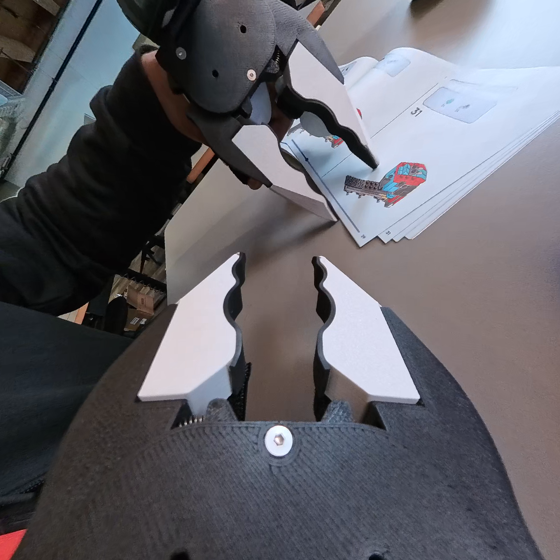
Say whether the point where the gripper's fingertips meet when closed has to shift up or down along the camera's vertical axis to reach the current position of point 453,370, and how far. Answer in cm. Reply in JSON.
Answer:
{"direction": "down", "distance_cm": 5.9}

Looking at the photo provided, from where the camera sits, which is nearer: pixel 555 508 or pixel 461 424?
pixel 461 424

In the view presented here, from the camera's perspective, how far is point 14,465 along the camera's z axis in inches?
7.01

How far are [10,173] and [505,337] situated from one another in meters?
7.297

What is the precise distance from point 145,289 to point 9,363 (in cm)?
327.4

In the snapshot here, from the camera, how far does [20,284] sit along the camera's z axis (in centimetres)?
26.6

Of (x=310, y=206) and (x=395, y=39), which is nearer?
(x=310, y=206)

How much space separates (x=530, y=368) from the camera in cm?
9.8

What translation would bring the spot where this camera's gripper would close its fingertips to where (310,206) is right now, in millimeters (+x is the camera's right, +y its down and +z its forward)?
(26, -45, 40)

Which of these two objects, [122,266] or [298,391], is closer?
[298,391]

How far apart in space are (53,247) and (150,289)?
3.057 metres

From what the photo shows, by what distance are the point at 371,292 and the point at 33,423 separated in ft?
0.955

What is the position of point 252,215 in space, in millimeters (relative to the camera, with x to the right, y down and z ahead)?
(-36, -85, 308)

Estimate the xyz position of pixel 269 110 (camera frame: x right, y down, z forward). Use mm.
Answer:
(-8, -134, 185)

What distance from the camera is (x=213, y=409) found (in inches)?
2.31

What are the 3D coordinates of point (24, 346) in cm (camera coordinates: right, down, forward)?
(-24.1, 6.3, 22.2)

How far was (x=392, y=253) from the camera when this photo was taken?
160 mm

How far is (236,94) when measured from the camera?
0.152 metres

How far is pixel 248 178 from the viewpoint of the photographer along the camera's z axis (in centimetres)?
19.8

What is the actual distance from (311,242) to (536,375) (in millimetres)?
160

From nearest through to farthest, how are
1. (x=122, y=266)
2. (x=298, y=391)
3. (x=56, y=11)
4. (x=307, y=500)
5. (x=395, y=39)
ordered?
(x=307, y=500)
(x=298, y=391)
(x=395, y=39)
(x=122, y=266)
(x=56, y=11)

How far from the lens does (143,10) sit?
0.118 m

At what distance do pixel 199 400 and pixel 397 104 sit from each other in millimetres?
261

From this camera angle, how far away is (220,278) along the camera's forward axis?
10.9cm

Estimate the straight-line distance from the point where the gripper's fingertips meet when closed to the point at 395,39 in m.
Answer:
0.311

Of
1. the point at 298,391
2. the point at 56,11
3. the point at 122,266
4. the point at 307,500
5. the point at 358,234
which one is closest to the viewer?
the point at 307,500

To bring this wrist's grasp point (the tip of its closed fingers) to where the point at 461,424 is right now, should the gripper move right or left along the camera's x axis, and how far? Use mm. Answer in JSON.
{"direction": "right", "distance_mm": 46}
